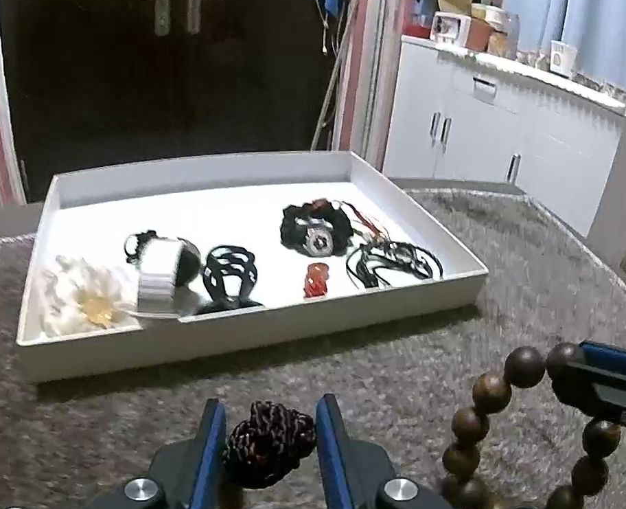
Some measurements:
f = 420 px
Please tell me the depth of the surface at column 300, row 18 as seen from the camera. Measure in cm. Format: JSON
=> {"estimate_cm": 159.1}
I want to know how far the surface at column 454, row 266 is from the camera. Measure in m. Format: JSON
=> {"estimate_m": 0.345}
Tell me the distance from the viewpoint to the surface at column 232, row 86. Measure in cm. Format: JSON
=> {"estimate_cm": 166.0}
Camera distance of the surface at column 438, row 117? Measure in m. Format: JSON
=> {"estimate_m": 1.373}
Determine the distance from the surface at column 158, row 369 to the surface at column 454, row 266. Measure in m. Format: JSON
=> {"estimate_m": 0.246}
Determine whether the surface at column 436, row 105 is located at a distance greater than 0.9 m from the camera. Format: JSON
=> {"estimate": true}
